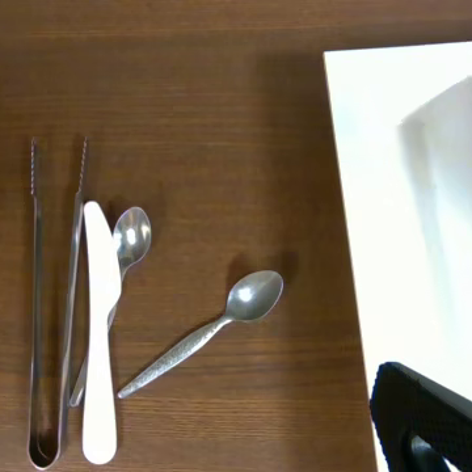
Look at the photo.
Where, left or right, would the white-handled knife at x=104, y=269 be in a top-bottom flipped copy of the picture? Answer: left
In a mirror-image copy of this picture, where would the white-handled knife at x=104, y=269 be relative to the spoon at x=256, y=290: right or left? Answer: right
